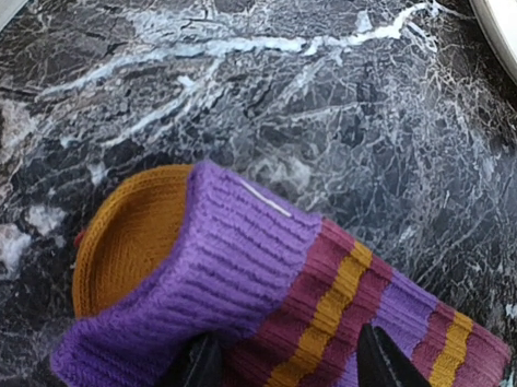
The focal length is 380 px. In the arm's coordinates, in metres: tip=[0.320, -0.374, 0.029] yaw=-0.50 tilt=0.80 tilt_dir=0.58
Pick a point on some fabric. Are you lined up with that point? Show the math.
Fabric: pixel (261, 272)
Going straight down, the gripper lands at: (281, 340)
Gap right in the image ≈ -0.007 m
Gap up in the image ≈ 0.020 m
Image right, in the arm's axes = (cos(yaw), sin(yaw)) = (cos(-0.50), sin(-0.50)) = (0.878, -0.479)
Image up, in the arm's axes = (-sin(yaw), cos(yaw)) = (0.479, 0.878)
Move = gap right × image right + gap up × image up = -0.007 × (0.878, -0.479) + 0.020 × (0.479, 0.878) = (0.003, 0.021) m
New position = tip + move = (0.320, -0.374) + (0.003, 0.021) = (0.323, -0.353) m
Distance to move = √(0.003² + 0.021²) = 0.021 m
Lined up (within 0.02 m)? 0.021 ≥ 0.02, so no
